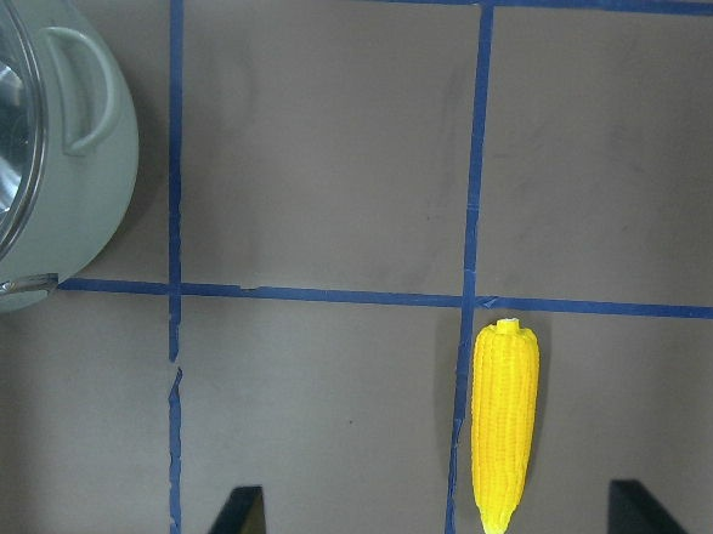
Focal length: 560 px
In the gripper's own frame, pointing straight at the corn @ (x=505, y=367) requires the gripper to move down.
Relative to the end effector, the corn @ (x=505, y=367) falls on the right.
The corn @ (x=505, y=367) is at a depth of 16.8in.
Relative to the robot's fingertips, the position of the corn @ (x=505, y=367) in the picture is higher.
